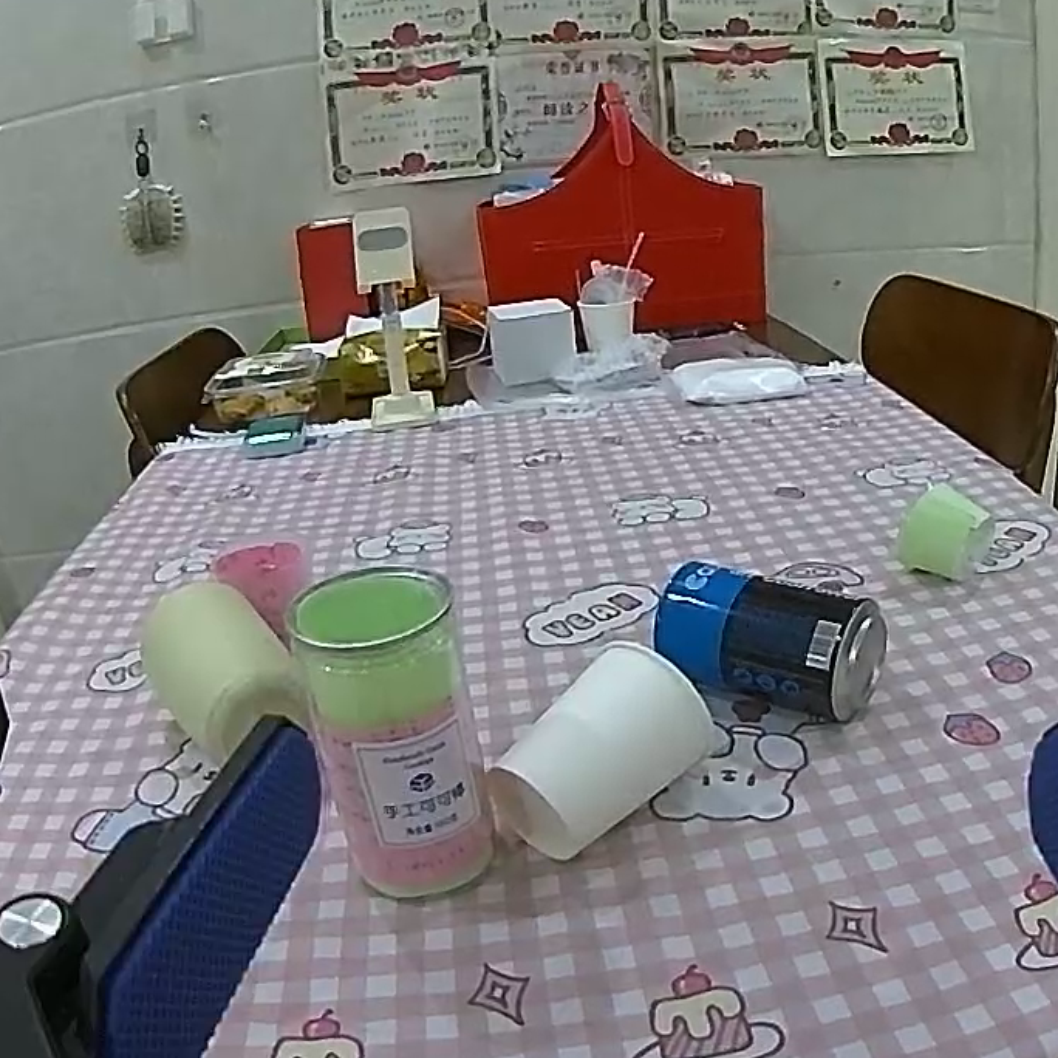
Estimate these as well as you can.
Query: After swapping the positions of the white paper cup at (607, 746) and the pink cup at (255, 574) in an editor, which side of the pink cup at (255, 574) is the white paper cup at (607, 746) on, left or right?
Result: left
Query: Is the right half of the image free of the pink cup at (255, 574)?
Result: yes
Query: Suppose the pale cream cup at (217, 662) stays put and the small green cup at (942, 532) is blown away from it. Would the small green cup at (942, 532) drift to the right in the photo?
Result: yes
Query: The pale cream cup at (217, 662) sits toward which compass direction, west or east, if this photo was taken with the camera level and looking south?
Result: east
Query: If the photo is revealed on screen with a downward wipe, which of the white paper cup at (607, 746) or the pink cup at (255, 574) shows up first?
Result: the pink cup
